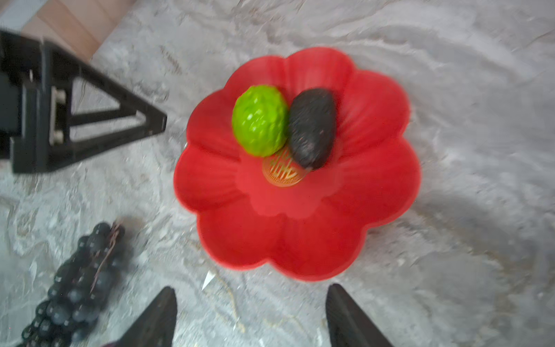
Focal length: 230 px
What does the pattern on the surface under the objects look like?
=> It has a grey and white marbled pattern with streaks and veins.
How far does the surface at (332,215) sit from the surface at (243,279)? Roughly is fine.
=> approximately 114 mm
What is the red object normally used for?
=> Holding or serving food
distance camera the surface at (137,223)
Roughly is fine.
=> approximately 308 mm
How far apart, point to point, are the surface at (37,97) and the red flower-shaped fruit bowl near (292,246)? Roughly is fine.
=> approximately 212 mm
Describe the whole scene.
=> A red, petal-edged bowl sits on a grey marbled surface, holding a bright green round item and a dark oval item. A bunch of dark grapes lies at the lower left. Black gripper parts show at the left and bottom edges of the photo.
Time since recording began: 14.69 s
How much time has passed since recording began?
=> 14.69 s
